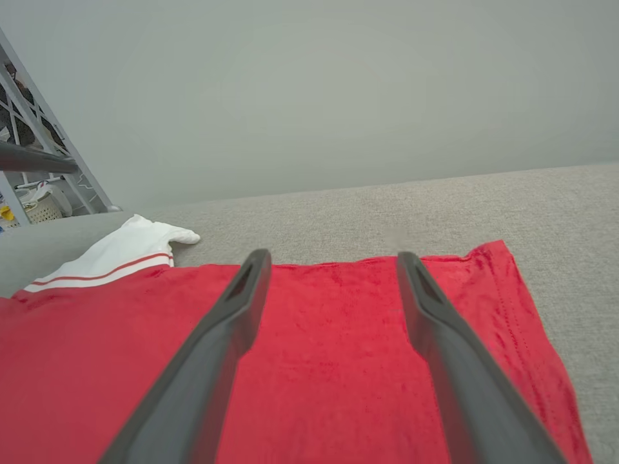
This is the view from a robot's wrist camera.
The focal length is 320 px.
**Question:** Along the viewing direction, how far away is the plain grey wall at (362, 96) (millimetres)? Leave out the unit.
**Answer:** 472

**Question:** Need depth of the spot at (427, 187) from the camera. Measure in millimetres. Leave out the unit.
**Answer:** 330

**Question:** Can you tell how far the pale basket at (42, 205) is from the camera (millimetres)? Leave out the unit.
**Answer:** 1176

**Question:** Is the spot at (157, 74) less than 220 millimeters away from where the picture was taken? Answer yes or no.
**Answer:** No

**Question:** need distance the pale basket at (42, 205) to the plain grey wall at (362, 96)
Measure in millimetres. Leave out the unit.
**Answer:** 1282

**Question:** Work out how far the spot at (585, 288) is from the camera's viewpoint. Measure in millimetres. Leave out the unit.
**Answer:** 181

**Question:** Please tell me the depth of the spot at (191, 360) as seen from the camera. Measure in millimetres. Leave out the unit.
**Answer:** 69

